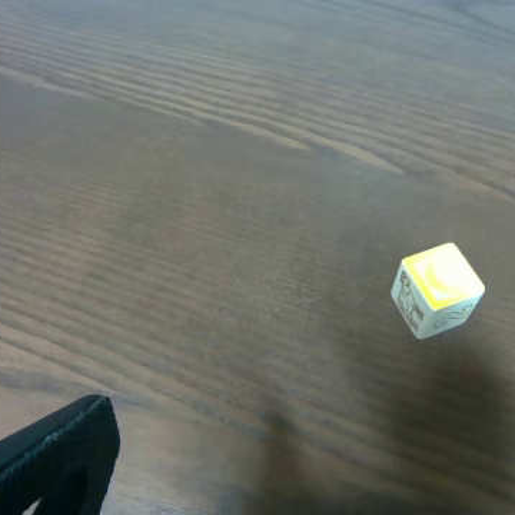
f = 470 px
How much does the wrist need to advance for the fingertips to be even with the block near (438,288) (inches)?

4.3 inches.

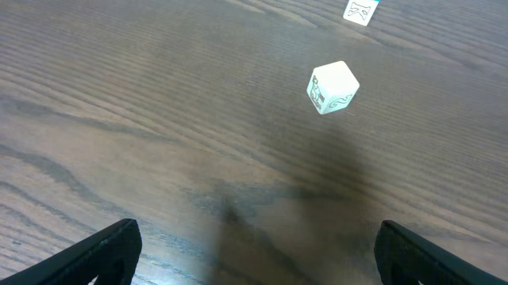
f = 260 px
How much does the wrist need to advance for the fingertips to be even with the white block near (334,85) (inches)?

5.4 inches.

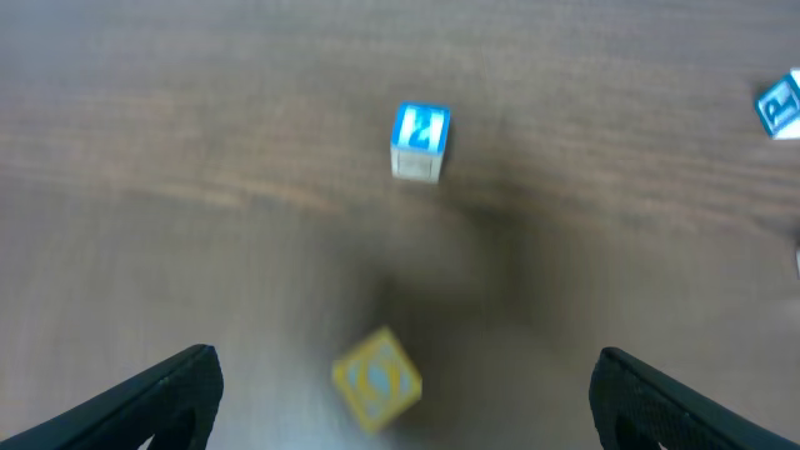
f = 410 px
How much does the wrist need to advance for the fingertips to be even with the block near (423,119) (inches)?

6.3 inches.

